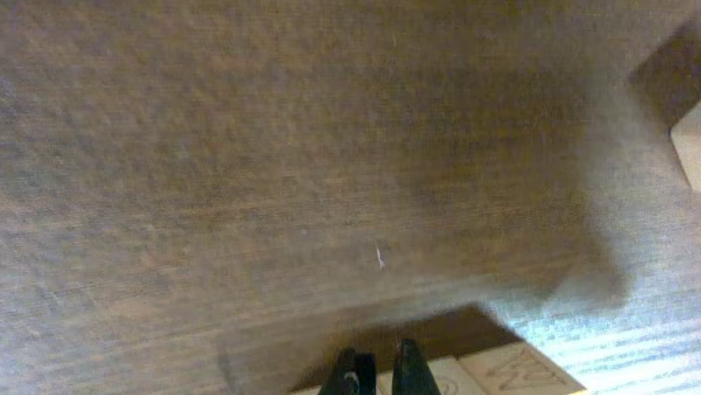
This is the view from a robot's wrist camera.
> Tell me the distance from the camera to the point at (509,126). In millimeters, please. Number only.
140
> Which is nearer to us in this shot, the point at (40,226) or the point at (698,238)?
point at (40,226)
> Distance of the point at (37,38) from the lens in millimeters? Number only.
104
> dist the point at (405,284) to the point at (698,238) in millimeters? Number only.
130
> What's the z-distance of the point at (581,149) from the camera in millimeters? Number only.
150
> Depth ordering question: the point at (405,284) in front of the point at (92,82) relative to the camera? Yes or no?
no
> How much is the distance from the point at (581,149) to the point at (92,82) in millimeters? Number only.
147
